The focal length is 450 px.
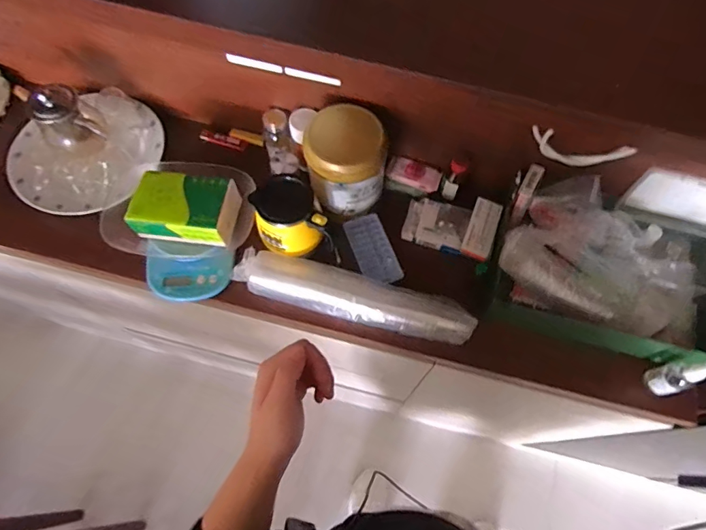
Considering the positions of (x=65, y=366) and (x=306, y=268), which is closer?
(x=306, y=268)

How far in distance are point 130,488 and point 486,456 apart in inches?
44.79

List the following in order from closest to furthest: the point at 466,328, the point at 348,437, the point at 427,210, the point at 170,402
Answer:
the point at 466,328 → the point at 427,210 → the point at 348,437 → the point at 170,402

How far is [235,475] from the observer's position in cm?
42.5

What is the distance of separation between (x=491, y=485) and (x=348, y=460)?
1.535 ft

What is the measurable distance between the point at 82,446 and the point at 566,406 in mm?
1483

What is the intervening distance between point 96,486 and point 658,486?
1.678m

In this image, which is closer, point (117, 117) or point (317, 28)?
point (317, 28)

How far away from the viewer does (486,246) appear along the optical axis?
719 millimetres

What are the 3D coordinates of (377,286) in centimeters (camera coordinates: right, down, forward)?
(4.0, 3.3, 69.4)

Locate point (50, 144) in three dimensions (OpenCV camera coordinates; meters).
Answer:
(-0.481, -0.193, 0.754)

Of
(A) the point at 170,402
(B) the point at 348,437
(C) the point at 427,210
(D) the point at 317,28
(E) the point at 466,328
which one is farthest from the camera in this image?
(A) the point at 170,402

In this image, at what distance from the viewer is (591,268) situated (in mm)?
693

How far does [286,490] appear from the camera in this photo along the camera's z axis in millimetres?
1308

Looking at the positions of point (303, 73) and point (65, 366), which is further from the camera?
point (65, 366)

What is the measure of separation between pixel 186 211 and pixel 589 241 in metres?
0.630

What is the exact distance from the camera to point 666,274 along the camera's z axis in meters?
0.658

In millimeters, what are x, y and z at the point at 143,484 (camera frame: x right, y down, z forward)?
(-668, 707, 1500)

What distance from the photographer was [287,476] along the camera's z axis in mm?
1313

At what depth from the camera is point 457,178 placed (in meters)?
0.757

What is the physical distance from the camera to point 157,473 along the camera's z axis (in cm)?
151.5

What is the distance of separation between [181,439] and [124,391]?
0.797ft

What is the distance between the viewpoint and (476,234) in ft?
2.381
